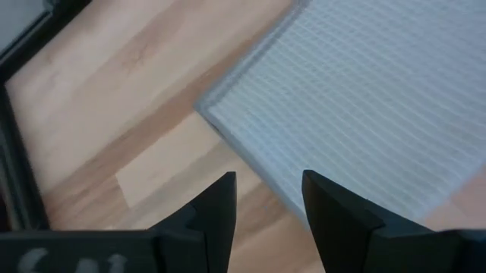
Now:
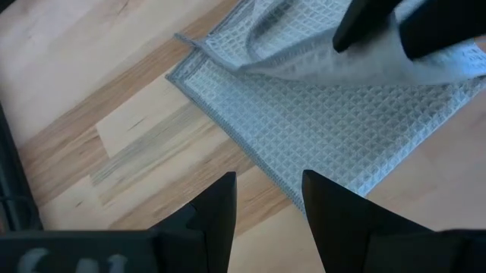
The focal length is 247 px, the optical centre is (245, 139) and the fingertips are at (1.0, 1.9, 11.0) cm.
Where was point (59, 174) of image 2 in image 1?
[82, 223]
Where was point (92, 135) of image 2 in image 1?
[112, 184]
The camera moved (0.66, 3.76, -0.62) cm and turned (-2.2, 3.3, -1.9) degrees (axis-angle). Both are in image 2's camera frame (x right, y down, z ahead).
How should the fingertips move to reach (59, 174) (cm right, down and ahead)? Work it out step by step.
In image 1: (82, 223)
Lens distortion: small
With the camera's turn undone = (82, 223) rotated by (2.2, -3.3, 1.9) degrees = (60, 210)
Shift in y = 210 − 174 = 36 px
Pixels from centre = 210 − 139 = 71 px
Depth = (focal length × move down − pixels from centre × move ahead) ÷ shift = (247 × 3.76 − 71 × (-0.62)) ÷ 36 = (928.72 − (-44.02)) ÷ 36 = 972.74 ÷ 36 = 27.0 cm
Right of the camera ≈ -20.6 cm
Down from the camera ≈ 3.9 cm
From the fingertips = (right, down, depth) − fingertips = (-20.6, 3.9, 27.0) − (1.0, 1.9, 11.0) = (-21.6, 2.0, 16.0) cm
Between the fingers? no
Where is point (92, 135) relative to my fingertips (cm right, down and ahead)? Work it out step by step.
In image 1: (112, 184)
Lens distortion: small
With the camera's turn undone = (112, 184) rotated by (2.2, -3.3, 1.9) degrees = (93, 171)
Shift in y = 171 − 135 = 36 px
Pixels from centre = 171 − 139 = 32 px
Depth = (focal length × move down − pixels from centre × move ahead) ÷ shift = (247 × 3.76 − 32 × (-0.62)) ÷ 36 = (928.72 − (-19.84)) ÷ 36 = 948.56 ÷ 36 = 26.3 cm
Right of the camera ≈ -16.5 cm
Down from the camera ≈ -0.4 cm
From the fingertips = (right, down, depth) − fingertips = (-16.5, -0.4, 26.3) − (1.0, 1.9, 11.0) = (-17.5, -2.3, 15.3) cm
Between the fingers? no
